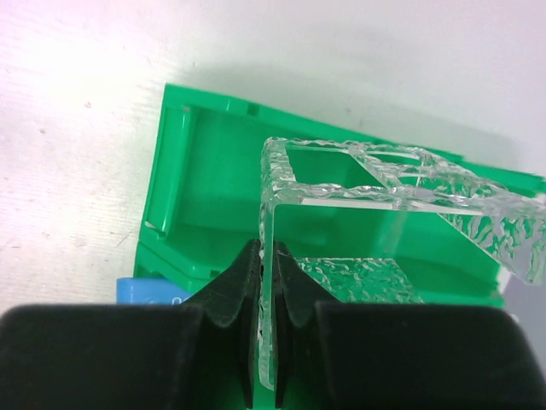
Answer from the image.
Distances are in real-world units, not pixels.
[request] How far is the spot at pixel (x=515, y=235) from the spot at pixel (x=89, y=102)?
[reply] Around 276mm
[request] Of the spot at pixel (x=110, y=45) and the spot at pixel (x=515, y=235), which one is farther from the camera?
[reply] The spot at pixel (x=110, y=45)
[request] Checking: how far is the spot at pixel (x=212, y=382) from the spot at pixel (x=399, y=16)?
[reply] Around 323mm
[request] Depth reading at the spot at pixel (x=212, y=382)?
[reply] Around 52mm
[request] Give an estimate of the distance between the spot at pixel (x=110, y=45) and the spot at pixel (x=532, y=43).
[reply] Around 382mm
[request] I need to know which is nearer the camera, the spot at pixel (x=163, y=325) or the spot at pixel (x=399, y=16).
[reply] The spot at pixel (x=163, y=325)
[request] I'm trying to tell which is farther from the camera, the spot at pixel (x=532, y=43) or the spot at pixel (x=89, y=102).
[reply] The spot at pixel (x=532, y=43)
